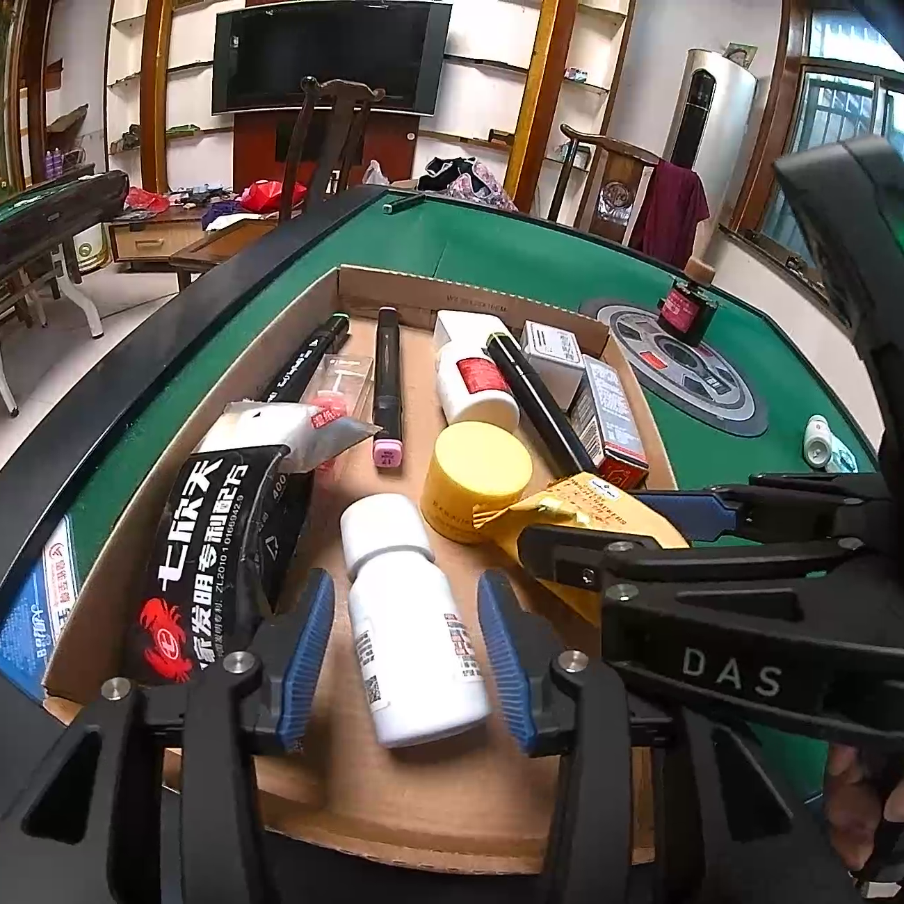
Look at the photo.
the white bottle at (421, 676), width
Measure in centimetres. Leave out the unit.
3.0
